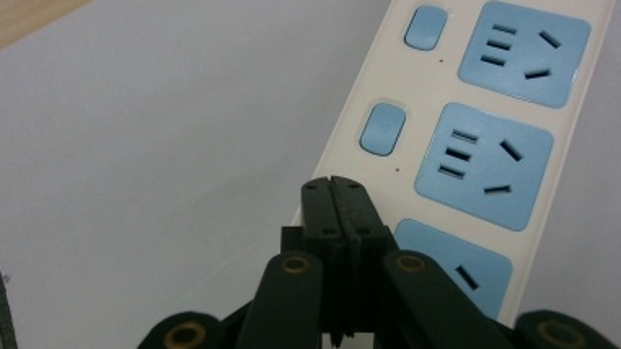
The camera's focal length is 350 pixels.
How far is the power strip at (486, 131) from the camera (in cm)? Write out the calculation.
Physical size ≈ 6.9 cm
Endpoints: (353, 88), (564, 156)
Apparent size = √((564 − 353)² + (156 − 88)²) = 222 px
Distance = focal length × physical size ÷ apparent size = 350 × 6.9 ÷ 222 = 10.9 cm
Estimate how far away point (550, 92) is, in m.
0.112
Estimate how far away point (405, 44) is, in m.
0.125
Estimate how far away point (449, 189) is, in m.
0.109
